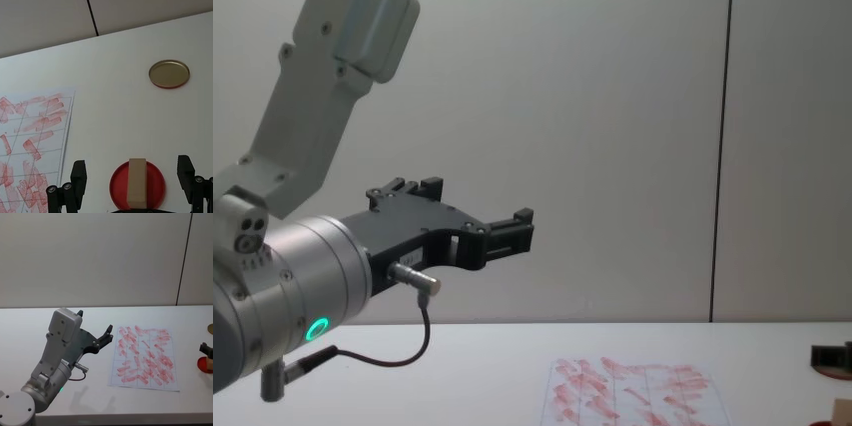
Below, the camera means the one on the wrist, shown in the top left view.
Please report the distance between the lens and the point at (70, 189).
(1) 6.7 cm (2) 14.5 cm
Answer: (2)
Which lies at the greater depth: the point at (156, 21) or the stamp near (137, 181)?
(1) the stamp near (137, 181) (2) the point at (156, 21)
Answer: (2)
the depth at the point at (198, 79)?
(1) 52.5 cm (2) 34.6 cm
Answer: (2)
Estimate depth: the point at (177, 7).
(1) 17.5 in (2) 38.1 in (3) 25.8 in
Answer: (1)
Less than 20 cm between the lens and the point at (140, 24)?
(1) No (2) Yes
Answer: (1)
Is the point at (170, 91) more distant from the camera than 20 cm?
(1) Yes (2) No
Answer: (1)
